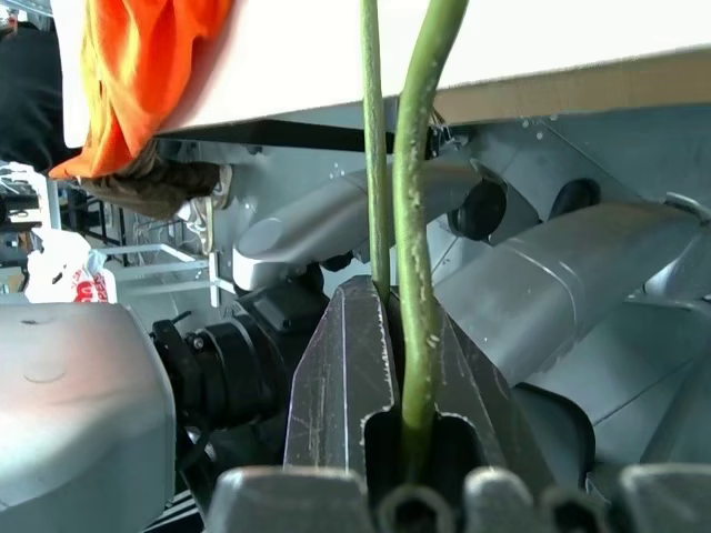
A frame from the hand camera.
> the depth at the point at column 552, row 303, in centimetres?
30.5
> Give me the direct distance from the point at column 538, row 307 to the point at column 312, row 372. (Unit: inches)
10.6
